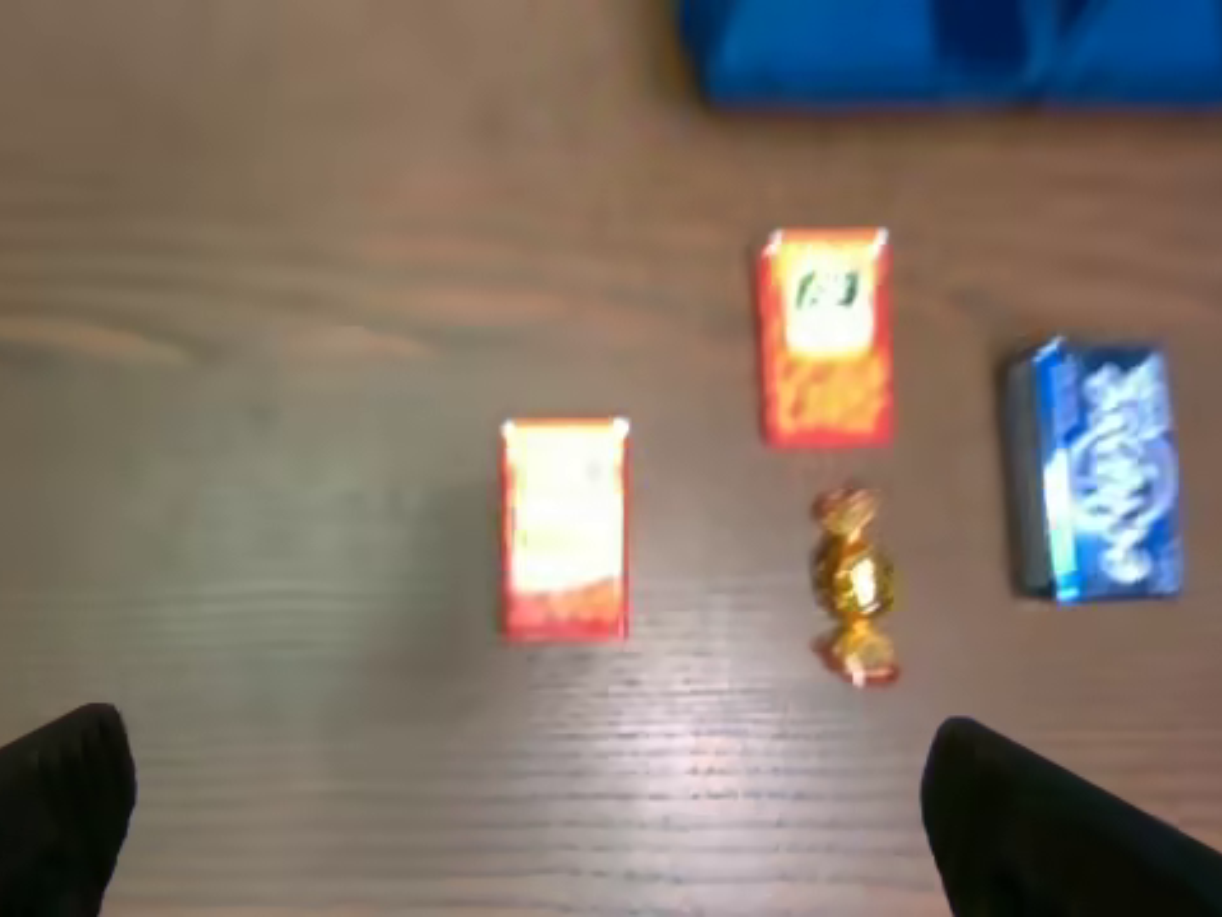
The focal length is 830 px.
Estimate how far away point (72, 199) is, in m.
0.265
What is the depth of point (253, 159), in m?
0.270
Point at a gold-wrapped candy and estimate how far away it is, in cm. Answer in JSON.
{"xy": [851, 574], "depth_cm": 25.7}
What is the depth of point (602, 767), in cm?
25.2
